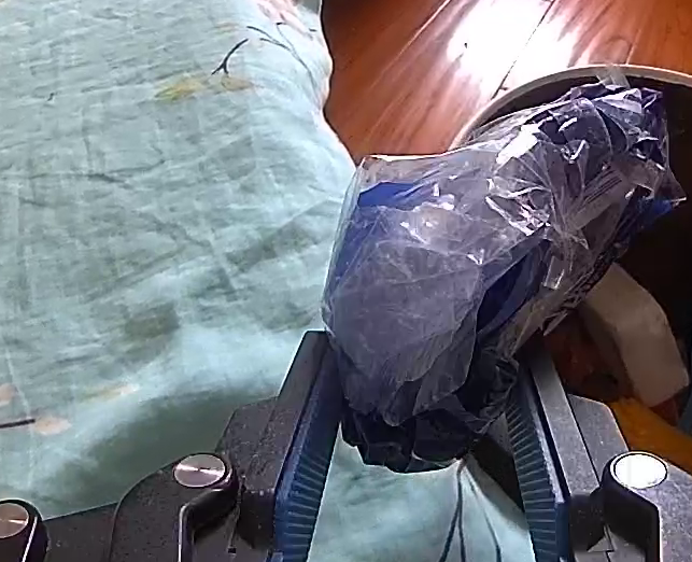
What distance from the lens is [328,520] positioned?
14.8cm

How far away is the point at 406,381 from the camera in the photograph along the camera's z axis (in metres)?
0.106

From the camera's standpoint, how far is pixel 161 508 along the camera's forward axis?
0.252 feet

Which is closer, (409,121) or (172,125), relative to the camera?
(172,125)

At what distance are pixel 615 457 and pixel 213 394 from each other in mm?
105

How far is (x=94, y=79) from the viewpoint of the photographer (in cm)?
24.1

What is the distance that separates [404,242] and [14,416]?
0.413ft

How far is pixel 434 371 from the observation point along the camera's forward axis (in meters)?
0.104

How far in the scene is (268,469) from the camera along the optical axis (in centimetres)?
8.5

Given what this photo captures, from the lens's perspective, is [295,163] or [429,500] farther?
[295,163]

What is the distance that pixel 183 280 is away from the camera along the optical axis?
0.188 m

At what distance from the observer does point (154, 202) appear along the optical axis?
0.205 meters

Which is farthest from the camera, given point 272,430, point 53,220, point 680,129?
point 680,129

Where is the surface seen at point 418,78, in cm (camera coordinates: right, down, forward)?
(10.7, -30.4, 96.5)

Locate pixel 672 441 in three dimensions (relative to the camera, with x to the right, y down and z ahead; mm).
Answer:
(144, 77, 270)

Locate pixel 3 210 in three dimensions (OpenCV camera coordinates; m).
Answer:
(-0.117, -0.020, 0.205)

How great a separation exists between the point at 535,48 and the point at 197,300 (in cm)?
97.7

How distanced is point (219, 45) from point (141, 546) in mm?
217

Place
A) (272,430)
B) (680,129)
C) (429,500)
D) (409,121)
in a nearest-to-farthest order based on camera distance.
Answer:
(272,430) < (429,500) < (680,129) < (409,121)

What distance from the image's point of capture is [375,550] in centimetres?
14.3

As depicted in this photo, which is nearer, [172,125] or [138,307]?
[138,307]

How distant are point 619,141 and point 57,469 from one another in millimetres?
155

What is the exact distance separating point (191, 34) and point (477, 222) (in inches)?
7.58
